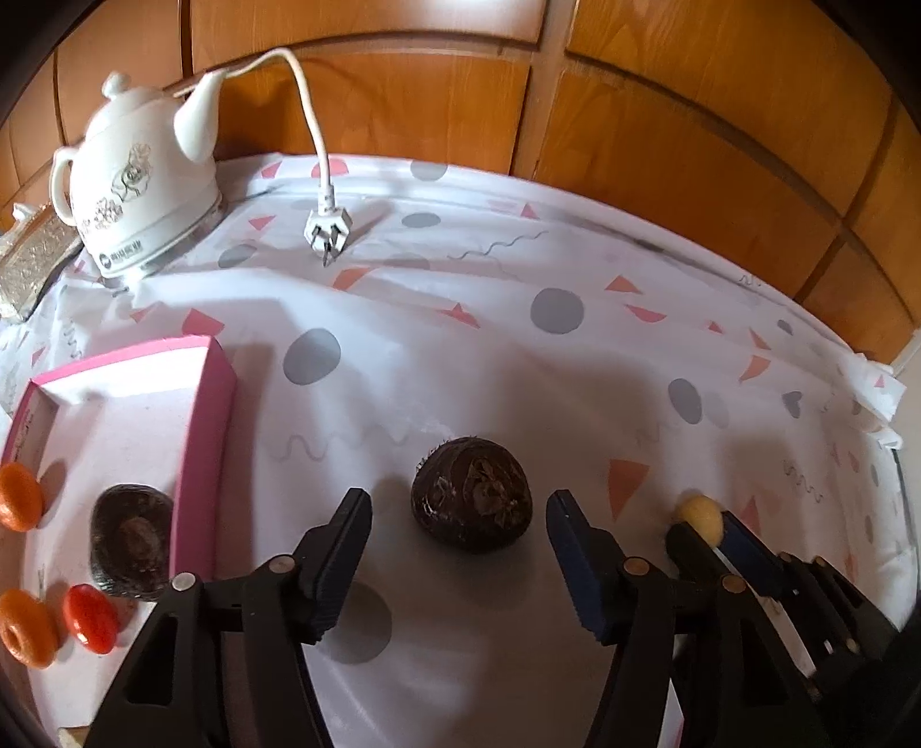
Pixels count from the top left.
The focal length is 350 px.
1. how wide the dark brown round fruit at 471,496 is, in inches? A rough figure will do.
About 2 in.
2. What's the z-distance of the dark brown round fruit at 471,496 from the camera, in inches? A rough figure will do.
About 5 in.
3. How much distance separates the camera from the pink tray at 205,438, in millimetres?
About 112 mm.
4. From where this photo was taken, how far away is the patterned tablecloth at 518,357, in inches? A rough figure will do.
About 7 in.
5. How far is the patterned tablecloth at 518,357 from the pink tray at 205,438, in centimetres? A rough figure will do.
About 15 cm.
